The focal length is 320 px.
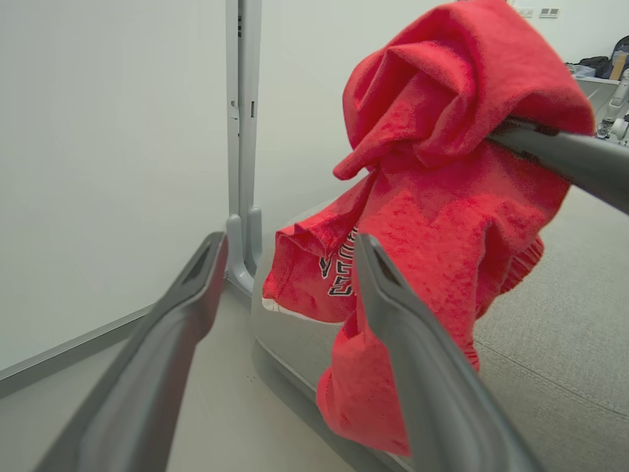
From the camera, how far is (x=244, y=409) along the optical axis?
0.59 m

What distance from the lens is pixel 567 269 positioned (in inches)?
18.38

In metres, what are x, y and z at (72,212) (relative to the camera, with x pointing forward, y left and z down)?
(0.487, 0.401, -0.039)

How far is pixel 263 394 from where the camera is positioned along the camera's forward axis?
24.52 inches

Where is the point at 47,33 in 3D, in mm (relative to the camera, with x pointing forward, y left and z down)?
(372, 357, -273)

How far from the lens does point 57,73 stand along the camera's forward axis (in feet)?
1.31

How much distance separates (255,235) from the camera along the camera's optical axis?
0.86 metres

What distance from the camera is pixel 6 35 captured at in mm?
341

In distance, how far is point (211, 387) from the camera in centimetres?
61.6

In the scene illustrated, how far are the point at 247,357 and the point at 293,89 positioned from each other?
63.7cm

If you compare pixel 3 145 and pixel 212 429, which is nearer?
pixel 3 145

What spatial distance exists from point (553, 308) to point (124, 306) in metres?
0.72

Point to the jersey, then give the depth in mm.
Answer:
[452, 209], 137 mm

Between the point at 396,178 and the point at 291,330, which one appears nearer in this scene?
the point at 396,178

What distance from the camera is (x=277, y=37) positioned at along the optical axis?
67.2cm

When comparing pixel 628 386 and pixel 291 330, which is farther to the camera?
pixel 291 330

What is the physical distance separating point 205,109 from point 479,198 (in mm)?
601

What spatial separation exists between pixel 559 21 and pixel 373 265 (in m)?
3.19
